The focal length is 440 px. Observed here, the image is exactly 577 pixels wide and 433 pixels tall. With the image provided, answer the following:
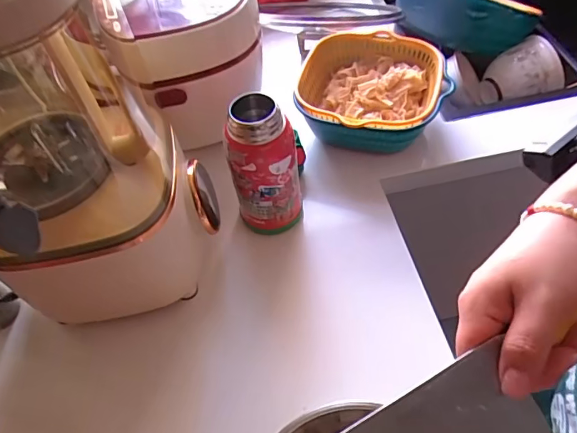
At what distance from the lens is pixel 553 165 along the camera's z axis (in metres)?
0.352

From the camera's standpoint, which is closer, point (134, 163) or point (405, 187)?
point (134, 163)

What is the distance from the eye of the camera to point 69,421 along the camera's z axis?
0.633 m

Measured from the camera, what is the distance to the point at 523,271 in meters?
0.272

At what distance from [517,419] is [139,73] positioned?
45.3cm

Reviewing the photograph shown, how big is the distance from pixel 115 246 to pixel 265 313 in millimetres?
312

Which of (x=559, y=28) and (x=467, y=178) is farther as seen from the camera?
(x=559, y=28)

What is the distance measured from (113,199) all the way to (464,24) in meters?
0.654

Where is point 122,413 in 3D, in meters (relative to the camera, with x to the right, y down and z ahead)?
(-0.249, 0.293, 0.663)

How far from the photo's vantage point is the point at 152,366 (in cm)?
67.3

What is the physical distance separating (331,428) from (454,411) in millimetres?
193

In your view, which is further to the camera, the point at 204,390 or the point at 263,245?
the point at 204,390

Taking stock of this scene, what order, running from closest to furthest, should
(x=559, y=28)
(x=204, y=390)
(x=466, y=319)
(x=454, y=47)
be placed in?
1. (x=466, y=319)
2. (x=204, y=390)
3. (x=454, y=47)
4. (x=559, y=28)

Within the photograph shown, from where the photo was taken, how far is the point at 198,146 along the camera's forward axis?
66.9cm

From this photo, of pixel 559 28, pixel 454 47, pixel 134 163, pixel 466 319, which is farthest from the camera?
pixel 559 28

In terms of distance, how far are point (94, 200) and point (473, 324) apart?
1.087 ft

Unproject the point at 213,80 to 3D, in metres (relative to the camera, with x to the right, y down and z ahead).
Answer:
(-0.095, -0.173, 0.564)

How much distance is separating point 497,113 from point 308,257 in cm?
37.6

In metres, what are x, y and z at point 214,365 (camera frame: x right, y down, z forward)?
(-0.116, 0.233, 0.692)

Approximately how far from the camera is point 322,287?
649mm

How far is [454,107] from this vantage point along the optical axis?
2.400 ft

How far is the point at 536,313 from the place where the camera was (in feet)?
0.853

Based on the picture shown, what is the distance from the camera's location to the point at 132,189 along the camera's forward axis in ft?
1.399
